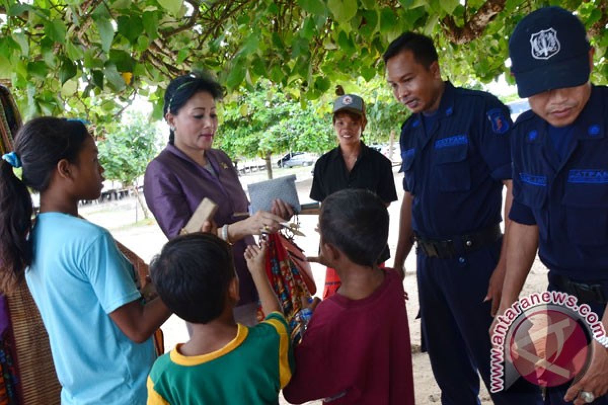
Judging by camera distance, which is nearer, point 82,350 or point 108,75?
point 82,350

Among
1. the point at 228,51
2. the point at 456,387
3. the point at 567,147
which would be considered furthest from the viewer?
the point at 228,51

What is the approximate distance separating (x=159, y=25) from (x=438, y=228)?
6.17 ft

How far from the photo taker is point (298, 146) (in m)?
15.6

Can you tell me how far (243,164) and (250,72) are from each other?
3083 centimetres

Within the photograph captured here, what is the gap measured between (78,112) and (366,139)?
1485cm

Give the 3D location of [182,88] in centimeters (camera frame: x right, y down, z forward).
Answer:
(-62, -58, 232)

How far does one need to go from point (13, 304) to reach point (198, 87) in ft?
4.27

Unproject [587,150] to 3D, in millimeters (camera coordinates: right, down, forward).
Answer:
(994, -184, 1591)

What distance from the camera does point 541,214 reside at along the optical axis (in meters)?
1.72

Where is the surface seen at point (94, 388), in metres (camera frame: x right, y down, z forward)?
(-0.74, 0.66, 1.60)

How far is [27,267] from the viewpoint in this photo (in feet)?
5.23

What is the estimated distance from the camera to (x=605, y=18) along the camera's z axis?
13.2 ft

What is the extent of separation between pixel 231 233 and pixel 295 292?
411 millimetres

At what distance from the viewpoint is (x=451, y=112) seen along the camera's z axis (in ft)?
7.63

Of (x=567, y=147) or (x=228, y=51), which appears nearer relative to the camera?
(x=567, y=147)

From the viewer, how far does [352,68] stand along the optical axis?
154 inches

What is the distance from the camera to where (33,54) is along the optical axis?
2504 mm

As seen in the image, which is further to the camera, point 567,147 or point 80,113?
point 80,113

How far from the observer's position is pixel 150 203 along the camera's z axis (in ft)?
7.55

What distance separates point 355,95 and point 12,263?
2.95m

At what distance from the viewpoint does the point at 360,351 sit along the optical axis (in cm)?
154

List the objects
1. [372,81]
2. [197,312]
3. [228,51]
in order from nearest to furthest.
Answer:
1. [197,312]
2. [228,51]
3. [372,81]
